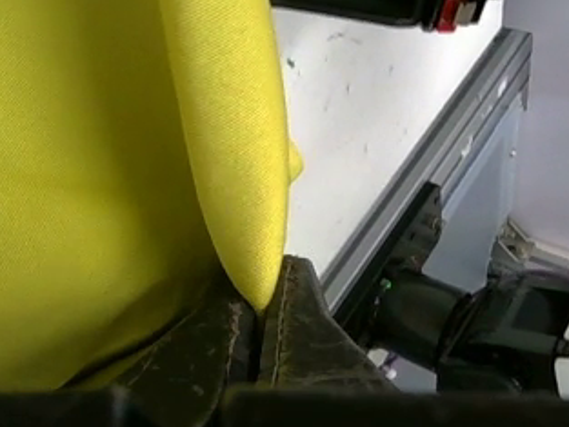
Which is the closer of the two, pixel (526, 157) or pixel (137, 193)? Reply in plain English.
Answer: Measured from the camera, the closer of pixel (526, 157) and pixel (137, 193) is pixel (137, 193).
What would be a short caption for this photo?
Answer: Gripper pinching yellow cloth
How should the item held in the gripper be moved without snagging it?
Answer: Lift it slowly and keep it clear of edges
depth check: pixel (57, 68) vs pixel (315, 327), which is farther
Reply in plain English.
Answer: Ranking pixel (57, 68) and pixel (315, 327) by depth, the farther comes out as pixel (57, 68).
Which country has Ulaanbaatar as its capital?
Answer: Ulaanbaatar is the capital of Mongolia.
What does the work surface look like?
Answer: It is a white tabletop with some dark marks and a grey metal rail along its edge.
